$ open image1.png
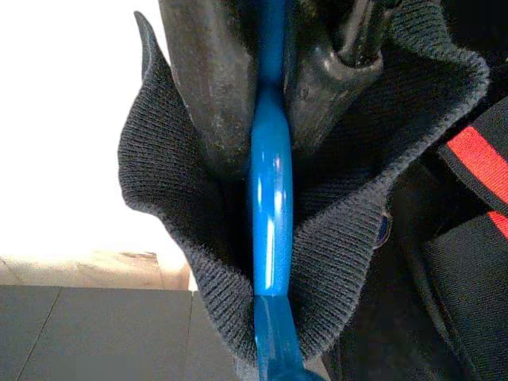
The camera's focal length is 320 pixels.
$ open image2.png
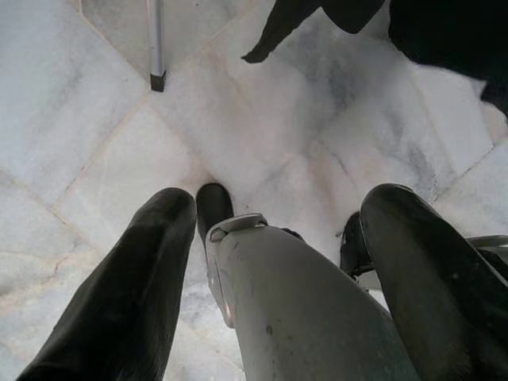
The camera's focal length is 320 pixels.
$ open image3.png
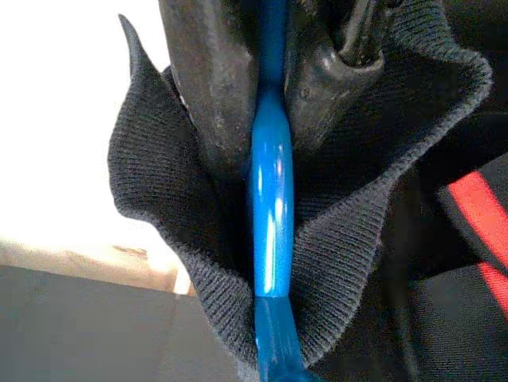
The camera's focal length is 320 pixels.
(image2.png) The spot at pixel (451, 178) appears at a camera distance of 71 cm.
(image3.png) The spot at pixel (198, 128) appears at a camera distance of 7 cm.
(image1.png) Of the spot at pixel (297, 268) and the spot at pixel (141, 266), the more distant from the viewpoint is the spot at pixel (141, 266).
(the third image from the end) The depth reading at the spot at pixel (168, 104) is 8 cm.
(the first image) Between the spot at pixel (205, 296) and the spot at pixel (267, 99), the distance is 5 cm.
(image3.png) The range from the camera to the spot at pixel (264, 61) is 7 cm.
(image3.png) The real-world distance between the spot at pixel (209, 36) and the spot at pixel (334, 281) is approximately 6 cm.
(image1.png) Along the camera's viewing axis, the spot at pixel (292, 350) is 7 cm out.
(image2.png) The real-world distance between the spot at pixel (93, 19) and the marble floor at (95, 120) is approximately 18 cm.
